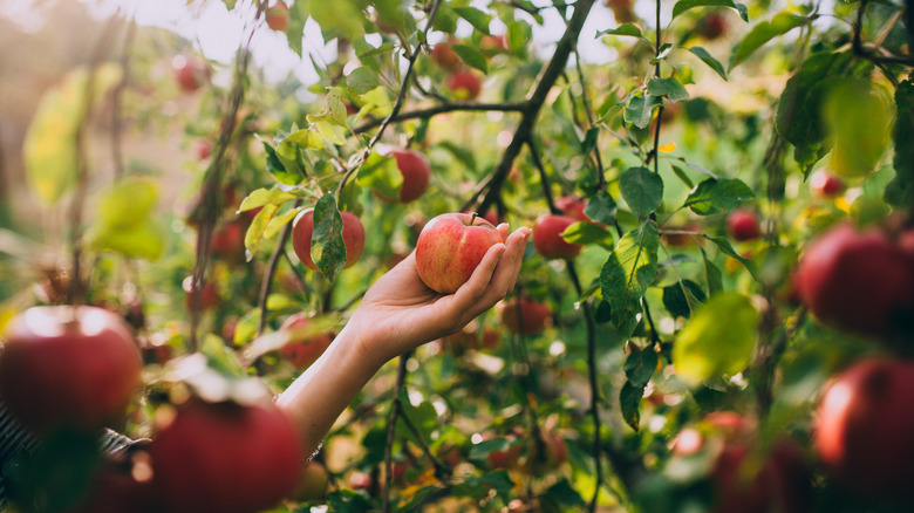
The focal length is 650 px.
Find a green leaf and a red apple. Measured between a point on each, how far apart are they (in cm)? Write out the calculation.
Green leaf: pixel (61, 131), depth ≈ 29.0 cm
Red apple: pixel (452, 250), depth ≈ 57.5 cm
Difference in the image plane ≈ 18.0 cm
Depth difference = 57.5 - 29.0 = 28.5 cm
Total distance = sqrt(difference in the image plane^2 + depth difference^2) = sqrt(18.0^2 + 28.5^2) = 33.7 cm
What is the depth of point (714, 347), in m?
0.293
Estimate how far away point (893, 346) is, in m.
0.269
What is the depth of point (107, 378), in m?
0.285
